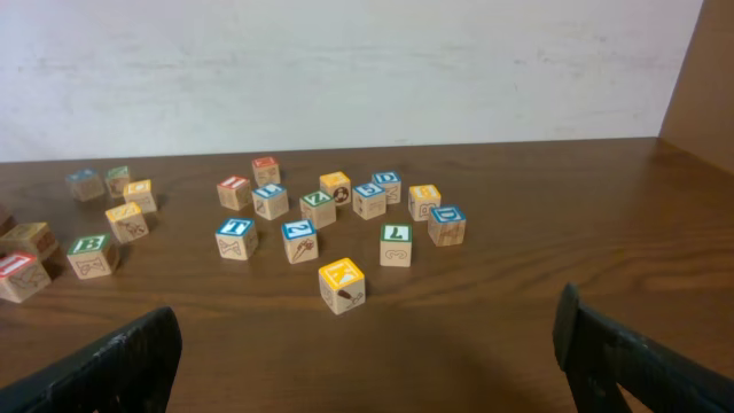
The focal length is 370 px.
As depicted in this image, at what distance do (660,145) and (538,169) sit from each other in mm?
252

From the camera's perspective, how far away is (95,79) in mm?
541

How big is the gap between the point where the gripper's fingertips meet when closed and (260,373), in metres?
0.206

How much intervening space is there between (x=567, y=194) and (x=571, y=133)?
220 mm

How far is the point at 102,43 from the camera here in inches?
20.39

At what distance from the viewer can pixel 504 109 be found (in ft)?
2.006

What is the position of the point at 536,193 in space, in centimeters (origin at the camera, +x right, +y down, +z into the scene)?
(22.5, -1.5, 48.3)

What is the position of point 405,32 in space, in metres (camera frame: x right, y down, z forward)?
(0.061, -0.251, 0.541)

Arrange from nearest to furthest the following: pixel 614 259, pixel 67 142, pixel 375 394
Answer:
pixel 375 394 → pixel 614 259 → pixel 67 142

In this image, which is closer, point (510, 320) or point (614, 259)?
point (510, 320)

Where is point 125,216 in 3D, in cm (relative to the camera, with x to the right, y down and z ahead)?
(-25.5, 1.2, 39.6)

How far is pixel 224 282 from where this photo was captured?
34.9 cm

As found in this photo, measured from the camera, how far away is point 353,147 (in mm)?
621

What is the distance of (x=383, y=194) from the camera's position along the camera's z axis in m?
0.432

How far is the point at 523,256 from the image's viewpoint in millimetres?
375

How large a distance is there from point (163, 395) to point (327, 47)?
533mm

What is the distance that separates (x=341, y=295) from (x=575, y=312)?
0.756 ft

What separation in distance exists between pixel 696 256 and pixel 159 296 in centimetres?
51.9

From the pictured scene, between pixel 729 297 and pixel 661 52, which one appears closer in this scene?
pixel 729 297

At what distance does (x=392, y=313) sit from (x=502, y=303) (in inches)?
3.78

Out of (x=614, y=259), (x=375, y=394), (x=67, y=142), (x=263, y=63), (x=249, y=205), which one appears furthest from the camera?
(x=67, y=142)

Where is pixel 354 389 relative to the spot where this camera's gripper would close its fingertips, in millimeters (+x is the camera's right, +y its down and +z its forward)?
(-6, 92, 160)

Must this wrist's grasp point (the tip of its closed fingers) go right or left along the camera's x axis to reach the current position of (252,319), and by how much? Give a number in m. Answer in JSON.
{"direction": "left", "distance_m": 0.092}

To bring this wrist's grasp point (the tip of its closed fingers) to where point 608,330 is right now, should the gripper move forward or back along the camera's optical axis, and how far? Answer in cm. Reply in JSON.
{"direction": "back", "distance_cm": 1.9}

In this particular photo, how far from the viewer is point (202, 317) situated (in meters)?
0.313

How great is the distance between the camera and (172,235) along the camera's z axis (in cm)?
41.4

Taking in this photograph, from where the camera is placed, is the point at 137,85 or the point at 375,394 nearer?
the point at 375,394
